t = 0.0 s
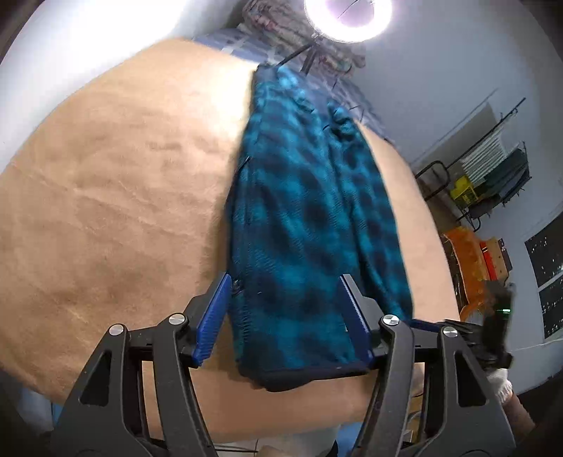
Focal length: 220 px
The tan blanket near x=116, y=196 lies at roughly 17.1 cm from the camera.
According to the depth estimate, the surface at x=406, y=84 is 137.7 cm from the camera.
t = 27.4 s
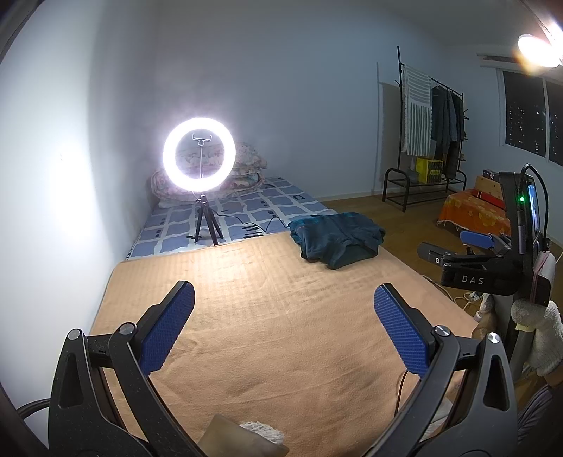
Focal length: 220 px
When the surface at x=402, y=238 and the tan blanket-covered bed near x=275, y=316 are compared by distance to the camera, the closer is the tan blanket-covered bed near x=275, y=316.
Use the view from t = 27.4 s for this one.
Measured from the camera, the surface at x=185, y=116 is 146.9 cm away.
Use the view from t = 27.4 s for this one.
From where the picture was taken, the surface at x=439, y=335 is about 6.0 cm away.
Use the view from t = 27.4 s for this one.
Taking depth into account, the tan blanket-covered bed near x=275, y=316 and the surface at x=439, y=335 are 47.3 cm apart.
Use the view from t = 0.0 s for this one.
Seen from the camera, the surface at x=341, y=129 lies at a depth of 40.0 cm.
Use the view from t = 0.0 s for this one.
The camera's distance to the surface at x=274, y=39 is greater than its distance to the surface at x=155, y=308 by 67.4 cm.
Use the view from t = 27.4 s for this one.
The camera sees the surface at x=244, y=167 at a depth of 130.6 cm.
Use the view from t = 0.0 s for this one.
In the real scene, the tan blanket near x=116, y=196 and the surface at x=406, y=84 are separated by 207.8 cm, point to point.
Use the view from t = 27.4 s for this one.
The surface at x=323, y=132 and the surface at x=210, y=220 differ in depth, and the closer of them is the surface at x=210, y=220.
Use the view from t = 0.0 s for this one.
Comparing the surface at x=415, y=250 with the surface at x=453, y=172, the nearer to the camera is the surface at x=415, y=250.
